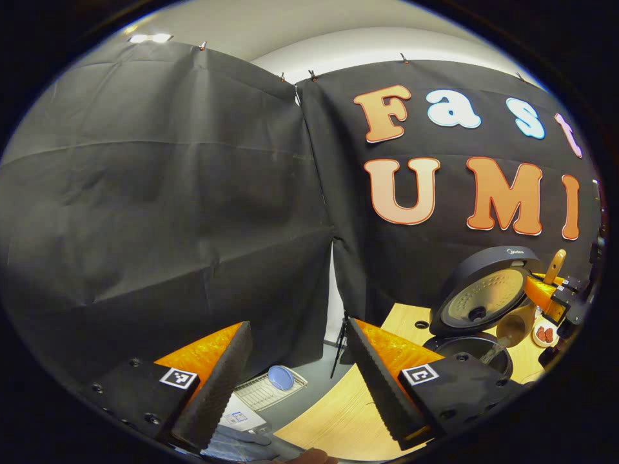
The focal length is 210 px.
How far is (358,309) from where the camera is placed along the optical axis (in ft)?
3.630

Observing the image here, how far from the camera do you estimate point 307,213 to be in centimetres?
92.4

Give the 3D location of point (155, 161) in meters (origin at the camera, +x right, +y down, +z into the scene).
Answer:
(-0.373, -0.198, 0.371)

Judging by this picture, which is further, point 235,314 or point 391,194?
point 391,194

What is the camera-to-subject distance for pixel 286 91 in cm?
86.4

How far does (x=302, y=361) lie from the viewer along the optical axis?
1.147m

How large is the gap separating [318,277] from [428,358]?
93.9cm

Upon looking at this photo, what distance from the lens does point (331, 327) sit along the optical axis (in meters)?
1.239

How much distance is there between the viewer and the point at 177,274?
42.1 centimetres

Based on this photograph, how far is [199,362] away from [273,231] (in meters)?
0.661

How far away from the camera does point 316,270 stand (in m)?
0.969

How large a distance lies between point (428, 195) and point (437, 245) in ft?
0.772

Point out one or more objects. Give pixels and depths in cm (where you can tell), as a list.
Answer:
- black rice cooker (476, 351)
- thin black stand (341, 341)
- table (331, 412)
- blue disc (282, 377): 92.5 cm
- wooden spoon (515, 325)

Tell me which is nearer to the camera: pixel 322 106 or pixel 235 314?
pixel 235 314

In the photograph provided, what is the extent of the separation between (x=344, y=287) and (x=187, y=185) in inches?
37.58

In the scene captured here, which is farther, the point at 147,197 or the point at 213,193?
the point at 213,193

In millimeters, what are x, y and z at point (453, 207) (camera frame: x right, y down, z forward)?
(568, -108, 659)

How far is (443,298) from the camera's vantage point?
280 mm
